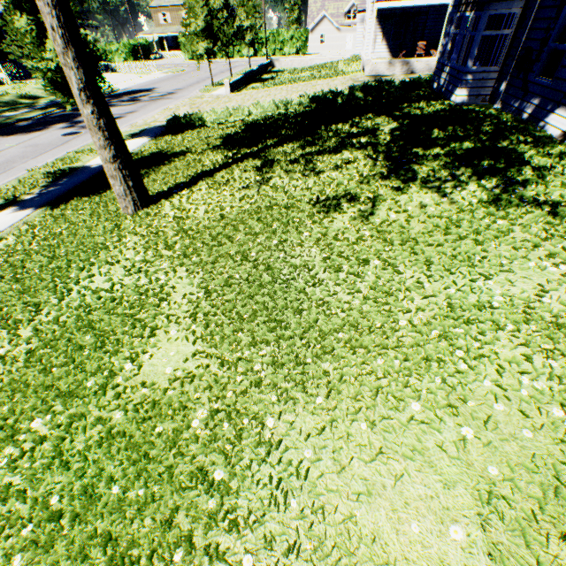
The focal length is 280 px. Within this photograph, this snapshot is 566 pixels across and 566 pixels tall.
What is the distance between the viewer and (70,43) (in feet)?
17.8

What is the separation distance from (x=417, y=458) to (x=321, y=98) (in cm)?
1509

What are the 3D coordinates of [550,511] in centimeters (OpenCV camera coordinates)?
(204, 174, 216)

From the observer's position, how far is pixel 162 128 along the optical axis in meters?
15.8

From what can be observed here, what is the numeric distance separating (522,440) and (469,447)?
47cm

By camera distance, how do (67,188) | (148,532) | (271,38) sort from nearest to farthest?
(148,532), (67,188), (271,38)

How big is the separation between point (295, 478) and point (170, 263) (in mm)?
4293

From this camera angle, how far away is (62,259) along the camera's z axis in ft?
20.7

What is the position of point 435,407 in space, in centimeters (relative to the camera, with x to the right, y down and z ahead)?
(150, 122, 278)

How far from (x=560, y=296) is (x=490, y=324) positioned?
0.89m

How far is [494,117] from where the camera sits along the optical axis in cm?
877

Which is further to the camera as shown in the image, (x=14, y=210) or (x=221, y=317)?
(x=14, y=210)

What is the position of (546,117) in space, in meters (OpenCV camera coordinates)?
(7.19, -4.51, 7.70)

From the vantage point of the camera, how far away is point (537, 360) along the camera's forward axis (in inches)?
119

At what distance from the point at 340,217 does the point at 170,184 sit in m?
5.91

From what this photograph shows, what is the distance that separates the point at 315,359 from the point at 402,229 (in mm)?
3095

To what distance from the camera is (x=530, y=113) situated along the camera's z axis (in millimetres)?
8375

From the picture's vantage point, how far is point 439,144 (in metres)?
7.71

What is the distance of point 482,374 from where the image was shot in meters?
2.99

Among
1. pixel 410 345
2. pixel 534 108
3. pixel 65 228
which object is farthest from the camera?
pixel 534 108

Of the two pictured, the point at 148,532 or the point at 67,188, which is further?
the point at 67,188

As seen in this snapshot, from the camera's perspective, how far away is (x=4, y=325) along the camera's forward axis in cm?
484

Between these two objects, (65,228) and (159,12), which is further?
(159,12)
